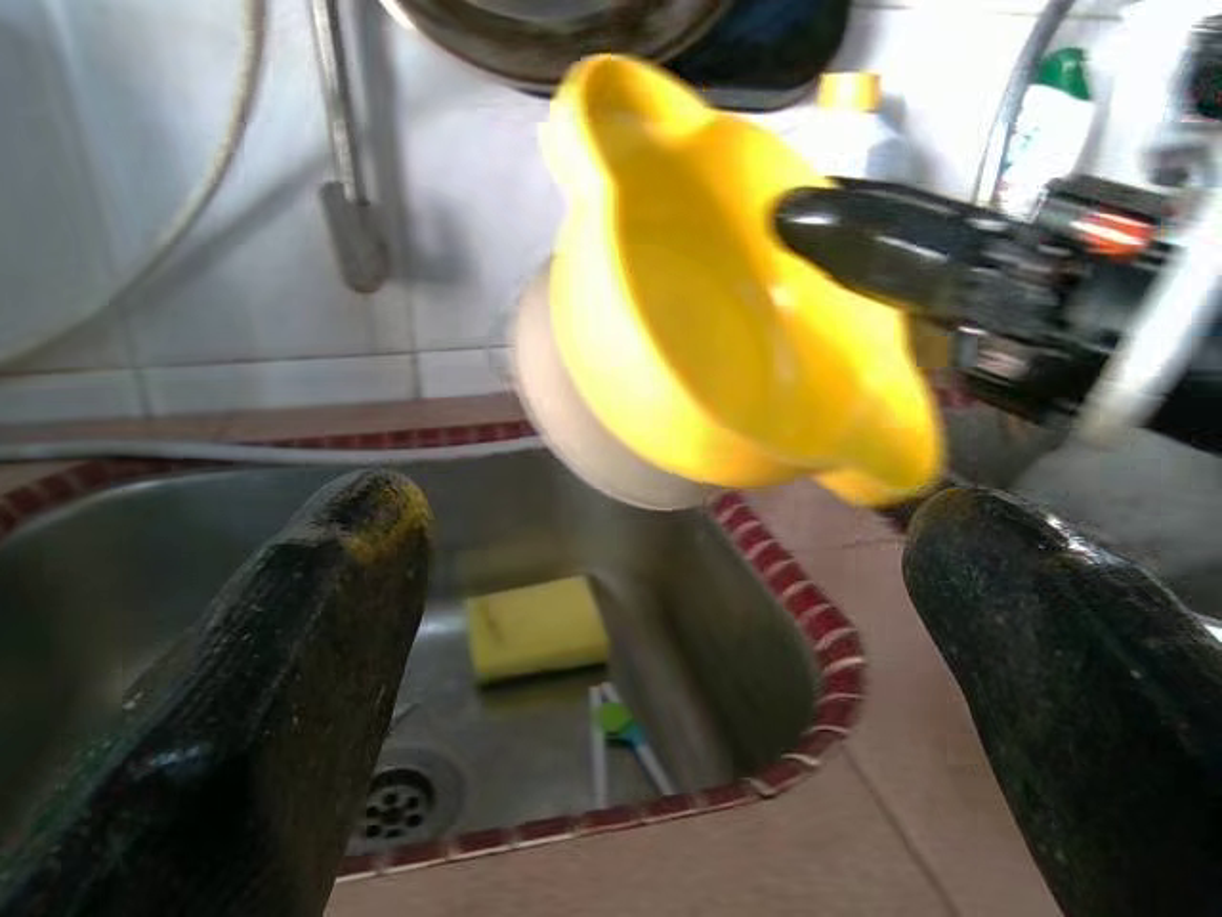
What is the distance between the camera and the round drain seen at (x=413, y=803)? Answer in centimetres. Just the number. 45
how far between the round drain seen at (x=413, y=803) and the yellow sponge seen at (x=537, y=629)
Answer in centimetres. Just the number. 14
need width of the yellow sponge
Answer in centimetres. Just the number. 6
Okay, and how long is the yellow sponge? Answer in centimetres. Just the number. 9
